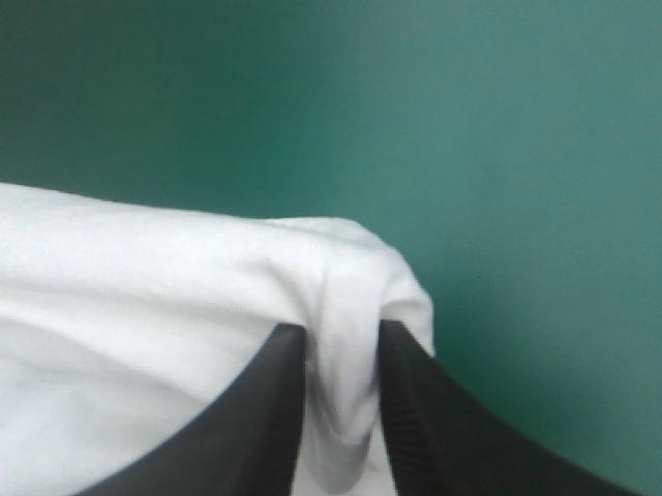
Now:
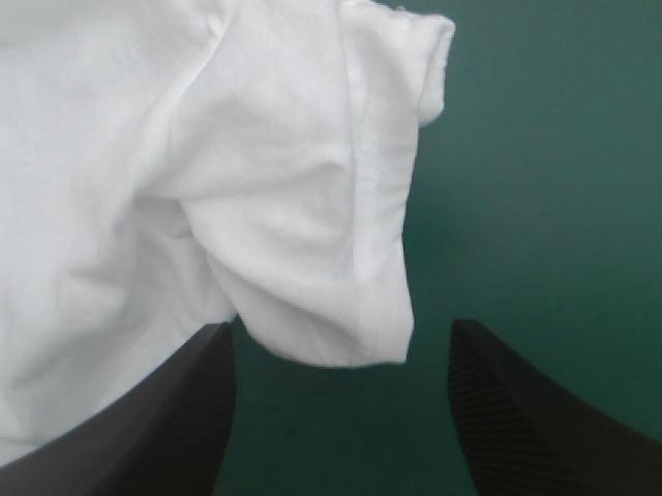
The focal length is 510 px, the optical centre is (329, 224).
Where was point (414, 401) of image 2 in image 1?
out of view
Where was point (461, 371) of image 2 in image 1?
on the gripper
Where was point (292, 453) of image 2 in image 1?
out of view
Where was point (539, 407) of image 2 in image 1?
on the gripper
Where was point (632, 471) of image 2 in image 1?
on the gripper
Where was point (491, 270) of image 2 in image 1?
out of view
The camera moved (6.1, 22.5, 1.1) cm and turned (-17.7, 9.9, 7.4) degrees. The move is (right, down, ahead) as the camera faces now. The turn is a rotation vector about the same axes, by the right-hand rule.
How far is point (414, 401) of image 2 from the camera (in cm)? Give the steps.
In image 1: out of view, so can't triangulate
Depth ≈ 21.4 cm
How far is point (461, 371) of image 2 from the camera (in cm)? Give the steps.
In image 1: it moves with the camera, so can't triangulate
Depth ≈ 11.0 cm
